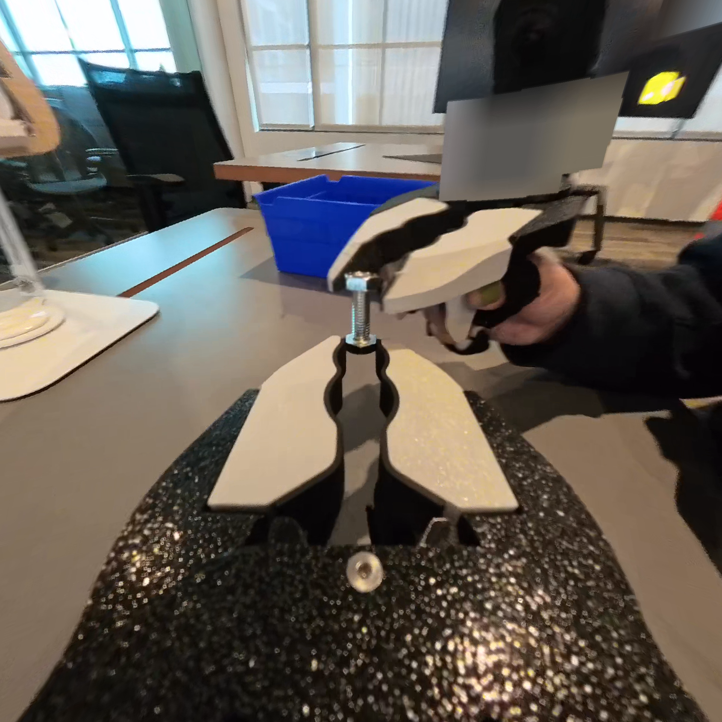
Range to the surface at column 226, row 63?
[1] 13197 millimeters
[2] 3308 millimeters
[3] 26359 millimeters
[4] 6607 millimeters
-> 2
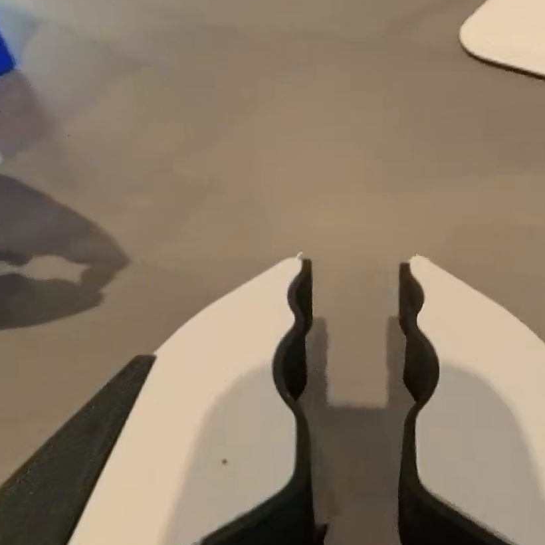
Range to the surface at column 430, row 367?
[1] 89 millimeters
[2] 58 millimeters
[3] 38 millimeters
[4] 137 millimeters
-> 1
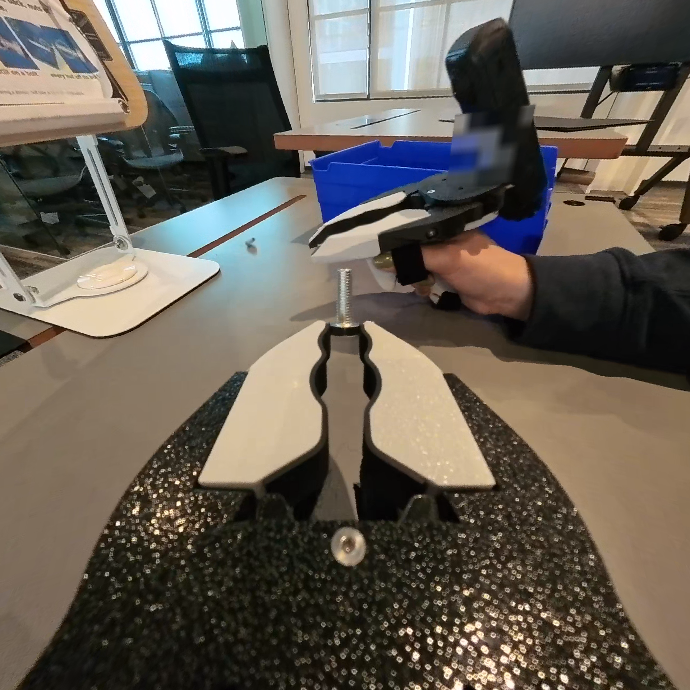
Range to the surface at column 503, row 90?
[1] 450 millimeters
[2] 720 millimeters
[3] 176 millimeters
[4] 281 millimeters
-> 3
